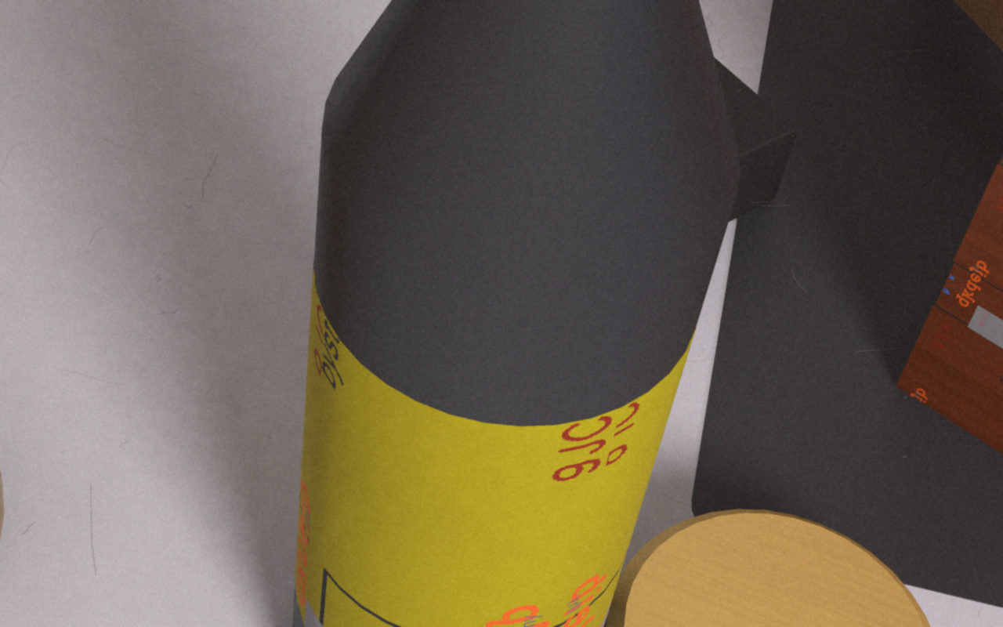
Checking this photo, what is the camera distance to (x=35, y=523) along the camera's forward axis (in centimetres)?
46.8

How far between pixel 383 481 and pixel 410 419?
0.023m

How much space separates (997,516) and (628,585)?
0.133 m

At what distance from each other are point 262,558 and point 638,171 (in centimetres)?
22.1

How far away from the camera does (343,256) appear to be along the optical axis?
12.25 inches

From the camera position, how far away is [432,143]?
0.939 ft

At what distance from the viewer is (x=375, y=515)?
35.1 centimetres

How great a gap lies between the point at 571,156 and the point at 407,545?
4.16 inches

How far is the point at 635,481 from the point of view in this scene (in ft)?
1.169

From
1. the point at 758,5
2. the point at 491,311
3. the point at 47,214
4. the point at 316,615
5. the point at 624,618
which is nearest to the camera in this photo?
the point at 491,311

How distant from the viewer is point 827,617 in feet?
1.434

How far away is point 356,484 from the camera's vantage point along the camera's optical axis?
0.350m

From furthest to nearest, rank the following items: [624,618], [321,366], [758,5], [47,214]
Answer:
[758,5] → [47,214] → [624,618] → [321,366]

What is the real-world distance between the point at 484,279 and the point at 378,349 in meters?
0.034

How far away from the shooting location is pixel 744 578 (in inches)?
17.39

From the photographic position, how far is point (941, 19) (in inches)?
26.07

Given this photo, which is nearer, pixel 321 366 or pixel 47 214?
pixel 321 366

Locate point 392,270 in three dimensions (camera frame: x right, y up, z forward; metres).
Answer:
(-0.019, 0.007, 0.300)

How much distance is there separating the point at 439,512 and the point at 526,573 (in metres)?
0.027

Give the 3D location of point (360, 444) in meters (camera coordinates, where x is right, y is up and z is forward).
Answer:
(-0.027, -0.025, 0.340)

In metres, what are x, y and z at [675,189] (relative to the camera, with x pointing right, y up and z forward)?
(0.029, 0.021, 0.293)

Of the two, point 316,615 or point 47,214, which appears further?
point 47,214
